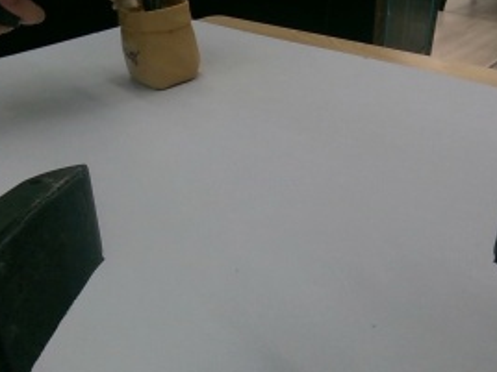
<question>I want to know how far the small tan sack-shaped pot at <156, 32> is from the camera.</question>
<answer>Estimated at 380 mm.</answer>
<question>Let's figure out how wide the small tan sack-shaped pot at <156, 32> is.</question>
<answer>It measures about 72 mm.</answer>
